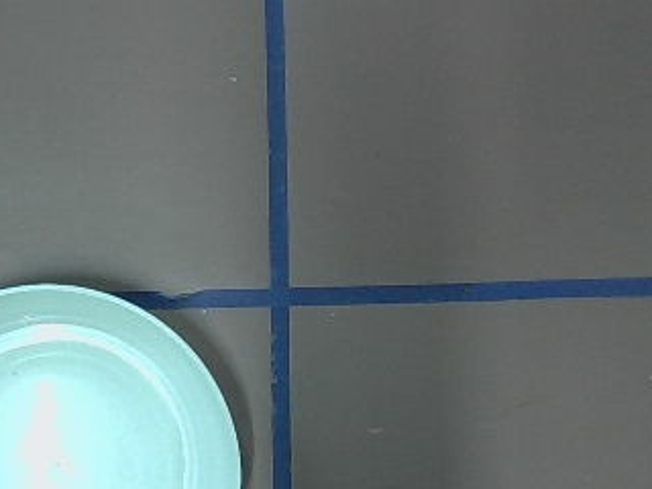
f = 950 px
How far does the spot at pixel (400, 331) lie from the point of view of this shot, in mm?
516 mm

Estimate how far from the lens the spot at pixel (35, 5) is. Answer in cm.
49.6 cm

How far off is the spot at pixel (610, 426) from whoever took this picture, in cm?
52.7 cm

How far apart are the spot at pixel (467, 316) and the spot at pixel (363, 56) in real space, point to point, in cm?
14.9 cm

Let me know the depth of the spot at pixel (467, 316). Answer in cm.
52.0 cm

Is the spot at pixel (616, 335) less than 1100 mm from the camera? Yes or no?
yes

